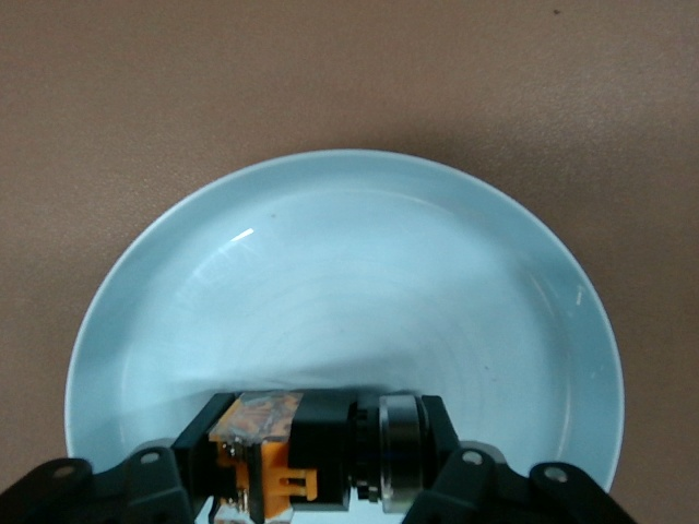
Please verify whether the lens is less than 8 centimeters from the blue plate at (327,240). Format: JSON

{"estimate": false}

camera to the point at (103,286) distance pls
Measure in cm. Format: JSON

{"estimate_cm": 13}

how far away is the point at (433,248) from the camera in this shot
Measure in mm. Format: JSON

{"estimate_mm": 145}

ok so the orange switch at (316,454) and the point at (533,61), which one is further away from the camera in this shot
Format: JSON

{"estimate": "point at (533,61)"}

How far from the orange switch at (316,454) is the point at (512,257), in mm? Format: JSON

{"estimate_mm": 89}

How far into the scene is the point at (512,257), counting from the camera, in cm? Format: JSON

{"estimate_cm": 14}

